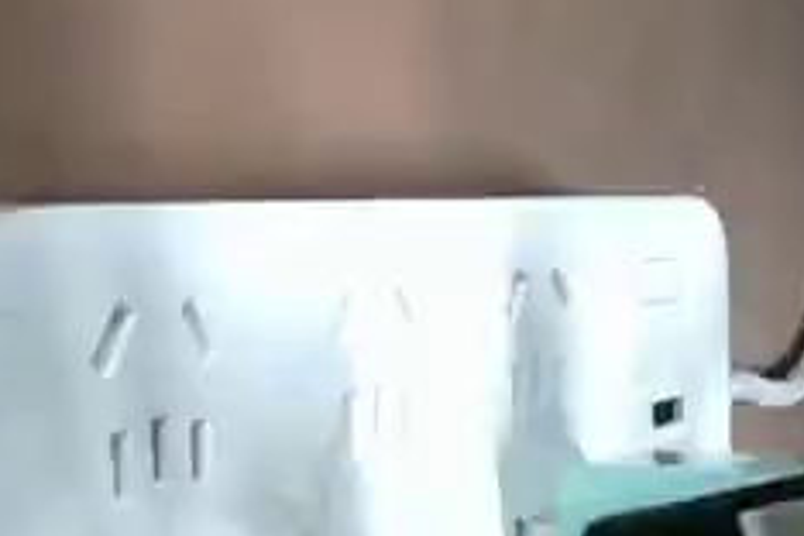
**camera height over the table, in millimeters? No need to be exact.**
About 148 mm

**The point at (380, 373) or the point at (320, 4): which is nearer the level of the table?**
The point at (320, 4)

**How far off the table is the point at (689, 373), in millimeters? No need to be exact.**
About 30 mm

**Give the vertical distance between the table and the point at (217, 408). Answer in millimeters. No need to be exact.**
About 28 mm

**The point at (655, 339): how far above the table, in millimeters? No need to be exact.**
About 30 mm

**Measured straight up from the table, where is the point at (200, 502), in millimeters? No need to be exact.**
About 27 mm

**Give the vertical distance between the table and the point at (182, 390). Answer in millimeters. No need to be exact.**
About 27 mm

